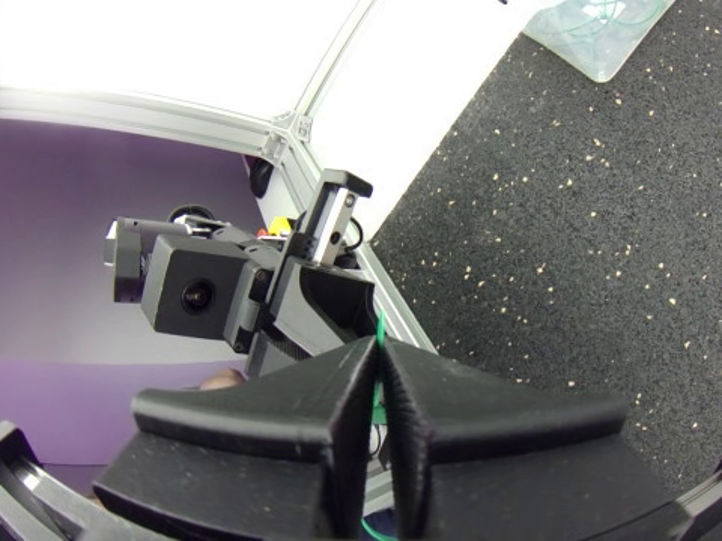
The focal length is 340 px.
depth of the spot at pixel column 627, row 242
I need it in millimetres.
Somewhere near 231 millimetres.
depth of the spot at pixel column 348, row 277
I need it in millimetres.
Somewhere near 164 millimetres.
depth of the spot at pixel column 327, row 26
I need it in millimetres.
Somewhere near 554 millimetres.
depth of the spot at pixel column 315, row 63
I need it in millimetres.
Somewhere near 614 millimetres.
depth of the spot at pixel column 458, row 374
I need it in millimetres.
Somewhere near 66 millimetres.
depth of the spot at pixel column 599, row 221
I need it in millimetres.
Somewhere near 253 millimetres.
